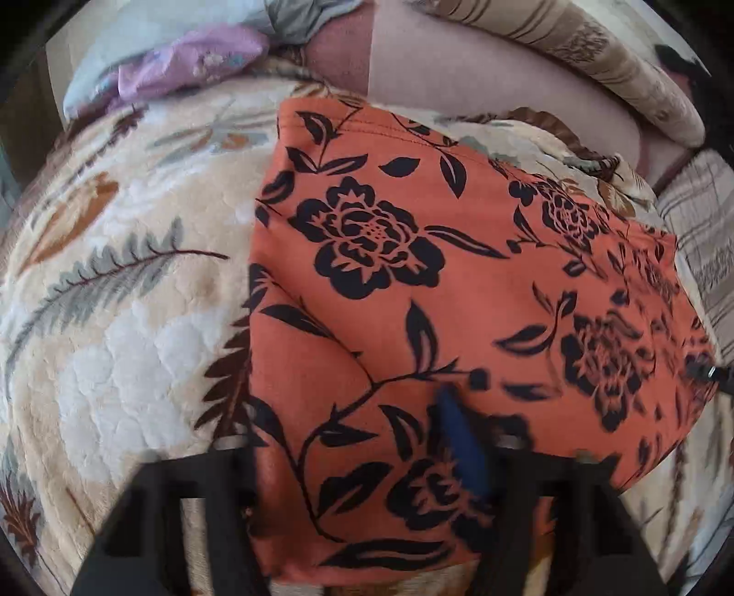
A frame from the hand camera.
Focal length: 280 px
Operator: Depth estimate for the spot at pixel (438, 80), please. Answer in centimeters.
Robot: 29.5 centimeters
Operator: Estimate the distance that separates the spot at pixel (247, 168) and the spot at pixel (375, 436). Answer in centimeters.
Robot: 20.1 centimeters
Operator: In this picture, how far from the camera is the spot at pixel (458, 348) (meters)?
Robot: 0.123 meters
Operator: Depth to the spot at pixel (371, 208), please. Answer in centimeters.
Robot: 15.2 centimeters
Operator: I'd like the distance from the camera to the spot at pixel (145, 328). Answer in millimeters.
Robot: 116 millimeters
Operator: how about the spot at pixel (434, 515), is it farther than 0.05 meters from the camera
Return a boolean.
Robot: true
